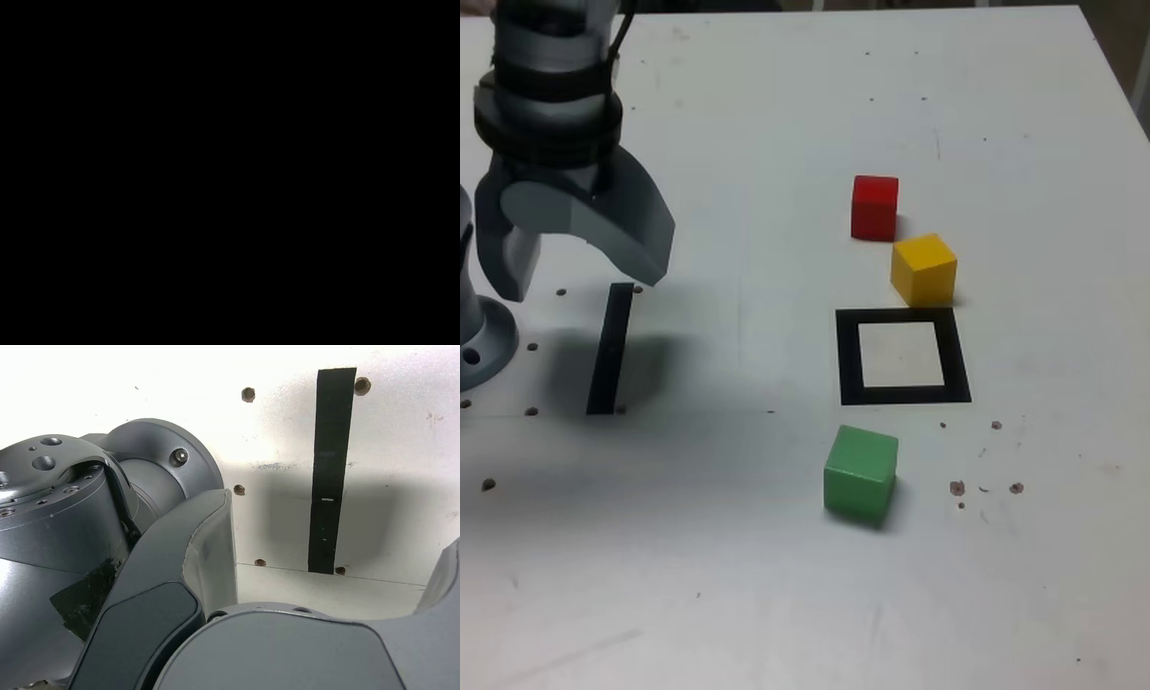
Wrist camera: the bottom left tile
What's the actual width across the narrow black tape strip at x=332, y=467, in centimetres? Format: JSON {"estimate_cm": 2.0}
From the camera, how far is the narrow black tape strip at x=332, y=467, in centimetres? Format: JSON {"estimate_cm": 18.2}
